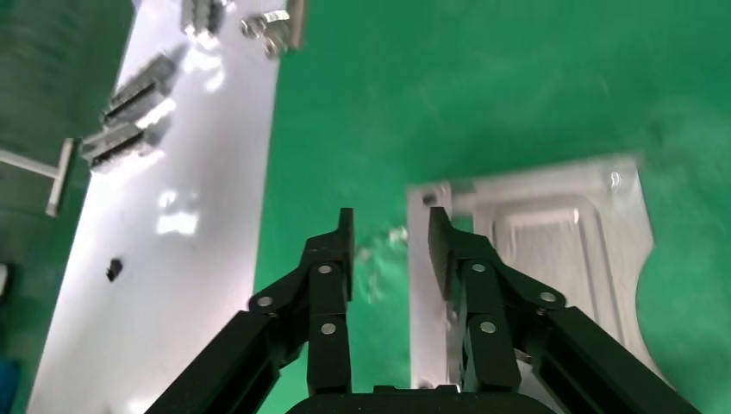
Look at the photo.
From where the picture was taken, point (273, 45) is about 32.8 centimetres away.
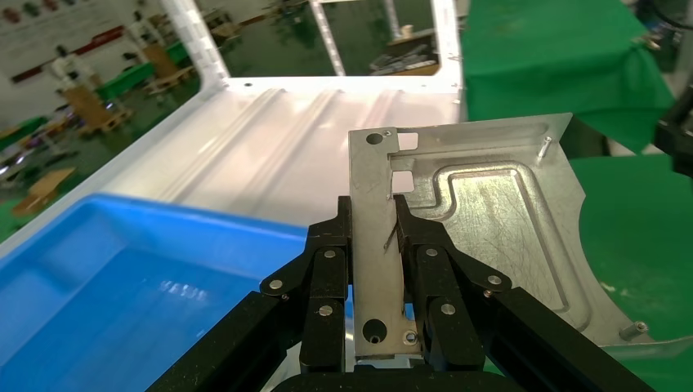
From where the picture was taken, point (204, 133) is about 68.6 centimetres away.
